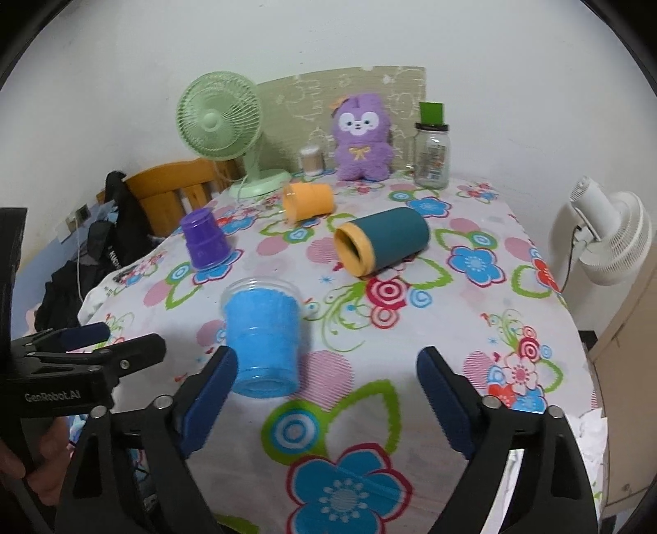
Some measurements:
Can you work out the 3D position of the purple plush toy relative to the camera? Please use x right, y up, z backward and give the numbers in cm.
(7.9, 36.2, -48.6)
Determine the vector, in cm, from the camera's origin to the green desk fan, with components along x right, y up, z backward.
(-22.1, 35.5, -40.2)
